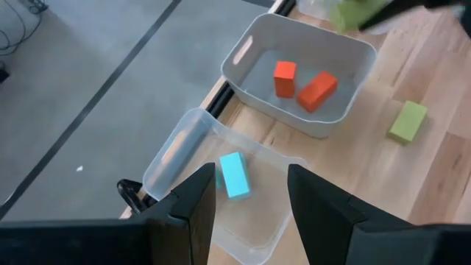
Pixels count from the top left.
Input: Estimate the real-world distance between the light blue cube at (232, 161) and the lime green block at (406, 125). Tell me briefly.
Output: That's roughly 10.0 inches.
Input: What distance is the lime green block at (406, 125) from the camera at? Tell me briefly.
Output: Close to 13.3 inches.
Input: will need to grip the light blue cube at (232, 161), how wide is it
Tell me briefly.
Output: Around 1.3 inches, I'd say.
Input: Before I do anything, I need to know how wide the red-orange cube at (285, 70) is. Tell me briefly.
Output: My estimate is 1.2 inches.
